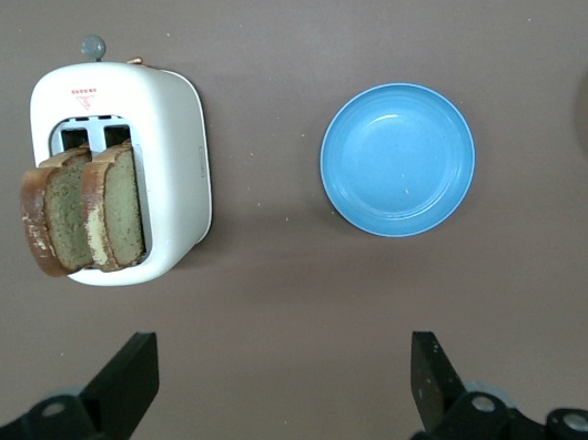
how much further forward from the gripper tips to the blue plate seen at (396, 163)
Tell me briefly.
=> It's 40.7 centimetres.
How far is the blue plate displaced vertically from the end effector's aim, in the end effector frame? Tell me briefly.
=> Should be 4.7 centimetres up.
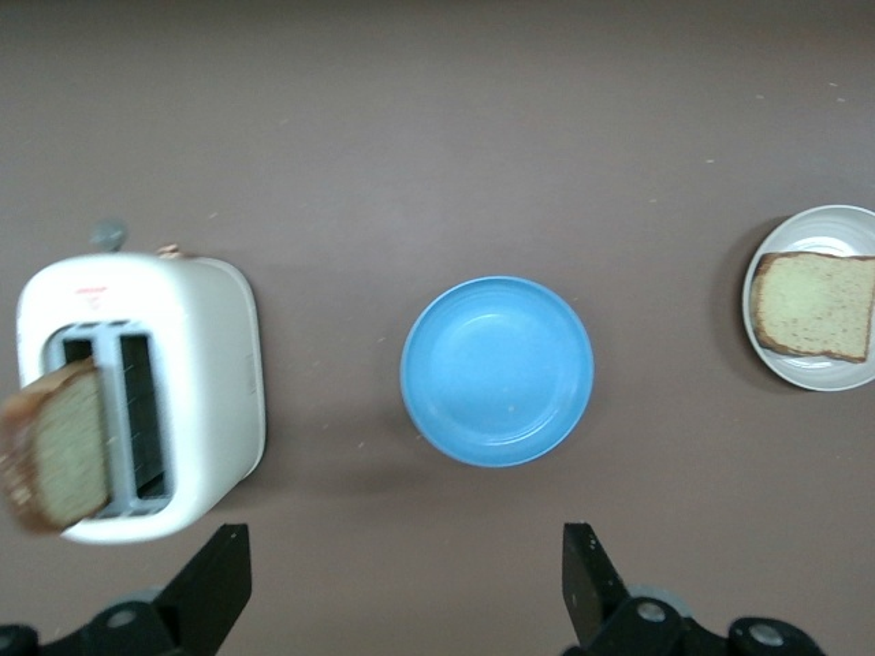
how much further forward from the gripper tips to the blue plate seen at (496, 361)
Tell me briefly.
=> It's 39.8 centimetres.
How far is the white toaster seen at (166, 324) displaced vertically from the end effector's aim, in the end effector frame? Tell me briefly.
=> Should be 4.9 centimetres up.
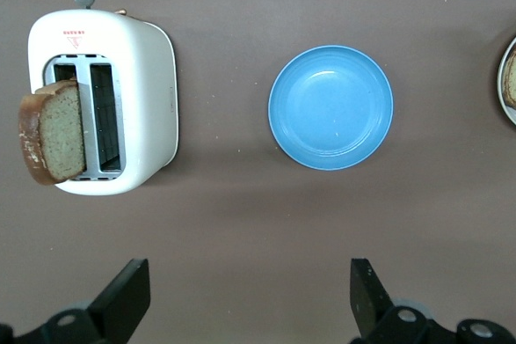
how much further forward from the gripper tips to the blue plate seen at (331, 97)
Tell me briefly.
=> It's 39.6 centimetres.
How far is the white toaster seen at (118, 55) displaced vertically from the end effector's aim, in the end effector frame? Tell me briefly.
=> Should be 13.4 centimetres up.
